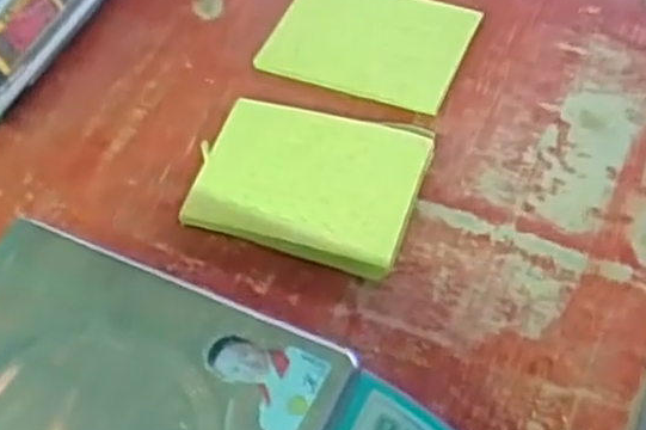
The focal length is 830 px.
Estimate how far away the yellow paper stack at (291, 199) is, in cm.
61.6
